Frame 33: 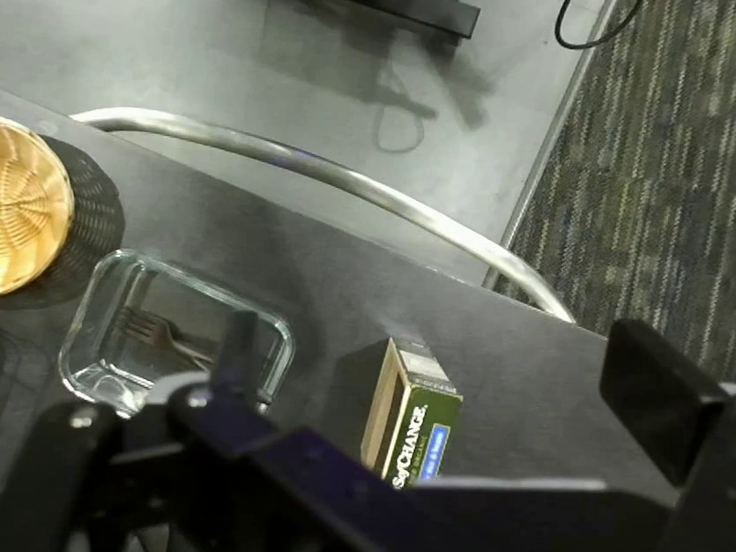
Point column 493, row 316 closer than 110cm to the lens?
Yes.
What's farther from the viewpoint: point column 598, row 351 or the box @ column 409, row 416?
Point column 598, row 351.
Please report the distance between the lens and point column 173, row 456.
10.9cm.
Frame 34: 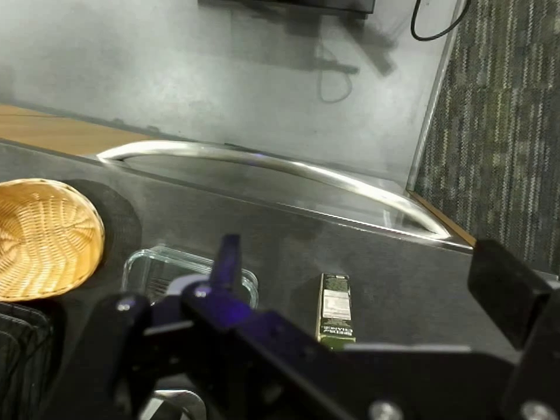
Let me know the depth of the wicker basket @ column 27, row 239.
62.3cm.
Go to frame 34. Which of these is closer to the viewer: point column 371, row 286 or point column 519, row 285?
Point column 519, row 285.
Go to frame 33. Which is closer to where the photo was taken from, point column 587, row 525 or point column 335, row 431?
Point column 587, row 525.
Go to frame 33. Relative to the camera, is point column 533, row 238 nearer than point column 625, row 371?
No.
